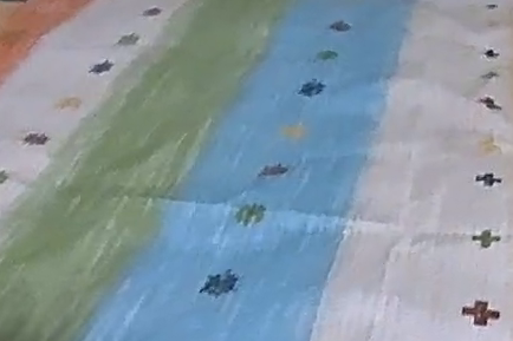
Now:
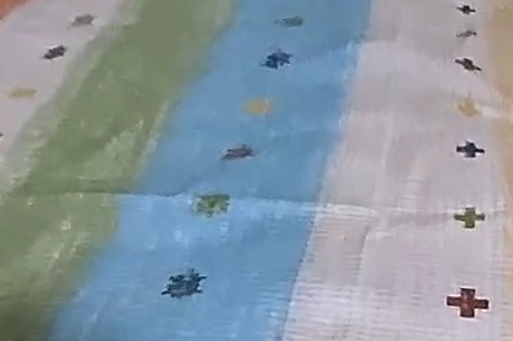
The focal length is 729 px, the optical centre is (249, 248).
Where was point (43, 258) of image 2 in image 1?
[88, 253]
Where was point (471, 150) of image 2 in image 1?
[489, 180]
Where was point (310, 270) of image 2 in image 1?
[338, 278]
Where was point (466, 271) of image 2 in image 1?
[481, 286]
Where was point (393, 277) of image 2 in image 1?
[414, 288]
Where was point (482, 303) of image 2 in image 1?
[495, 314]
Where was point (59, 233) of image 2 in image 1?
[104, 231]
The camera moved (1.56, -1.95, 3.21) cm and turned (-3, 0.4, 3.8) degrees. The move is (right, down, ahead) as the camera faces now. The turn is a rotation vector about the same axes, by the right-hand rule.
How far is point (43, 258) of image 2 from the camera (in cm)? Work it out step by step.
In image 1: (88, 253)
Lens distortion: too large to triangulate
Depth ≈ 40.1 cm
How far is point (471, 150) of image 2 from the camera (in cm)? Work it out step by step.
In image 1: (489, 180)
Lens distortion: too large to triangulate
Depth ≈ 42.3 cm
